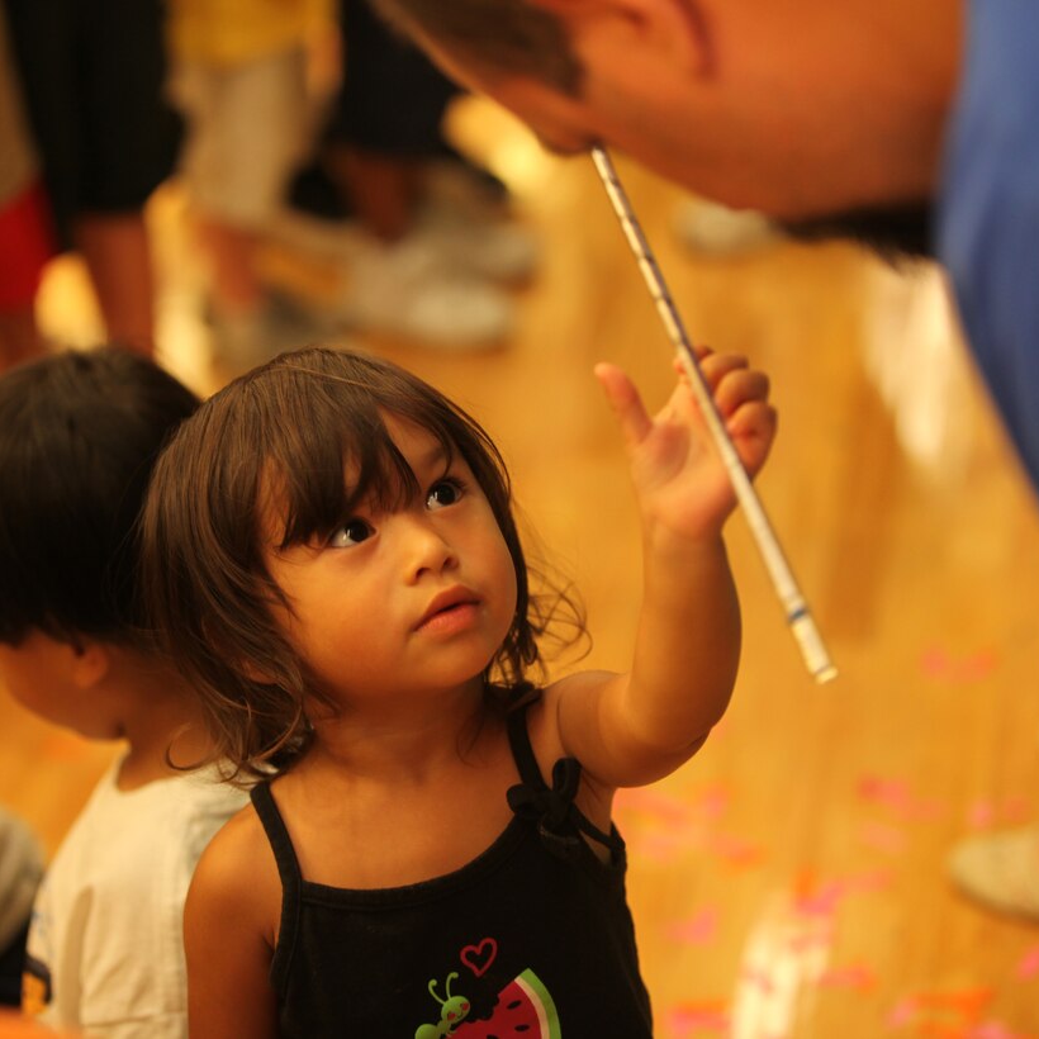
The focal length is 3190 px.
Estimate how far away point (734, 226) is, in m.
3.480
